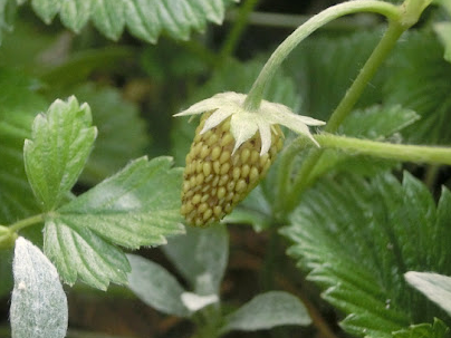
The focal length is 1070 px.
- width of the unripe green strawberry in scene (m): 0.011
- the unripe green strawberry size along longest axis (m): 0.018
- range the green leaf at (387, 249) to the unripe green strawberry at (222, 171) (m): 0.037
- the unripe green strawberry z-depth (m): 0.154
